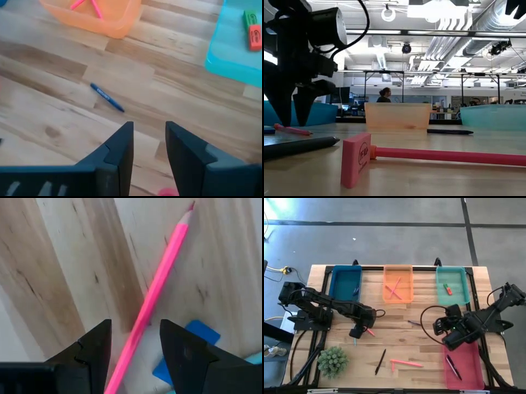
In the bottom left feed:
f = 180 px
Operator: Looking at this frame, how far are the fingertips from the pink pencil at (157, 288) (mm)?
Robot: around 28 millimetres
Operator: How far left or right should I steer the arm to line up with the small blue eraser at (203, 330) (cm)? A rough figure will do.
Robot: right: 4 centimetres
